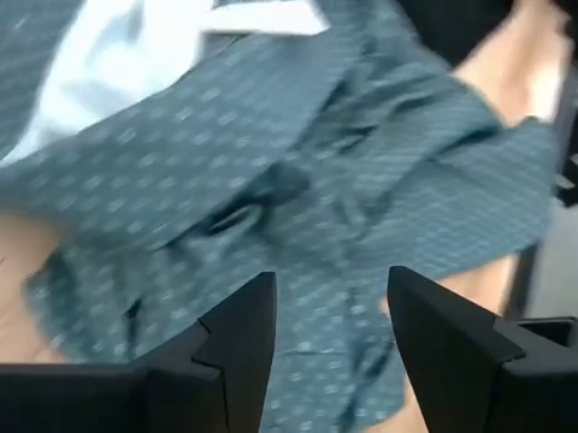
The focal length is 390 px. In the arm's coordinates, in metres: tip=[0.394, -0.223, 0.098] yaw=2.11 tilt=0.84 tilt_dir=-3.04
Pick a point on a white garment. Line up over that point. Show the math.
White garment: at (130, 46)
Going straight down, the gripper lands at: (227, 328)
Offset right in the image ≈ -0.067 m
Offset up in the image ≈ 0.112 m
Image right, in the arm's axes = (cos(yaw), sin(yaw)) = (cos(2.11), sin(2.11)) = (-0.513, 0.858)
Image up, in the arm's axes = (-sin(yaw), cos(yaw)) = (-0.858, -0.513)
Move = offset right × image right + offset up × image up = -0.067 × (-0.513, 0.858) + 0.112 × (-0.858, -0.513) = (-0.062, -0.115) m
New position = tip + move = (0.394, -0.223) + (-0.062, -0.115) = (0.332, -0.338) m
Distance to move = √((-0.062)² + (-0.115)²) = 0.131 m
Already lined up (within 0.02 m)? 0.131 ≥ 0.02, so no
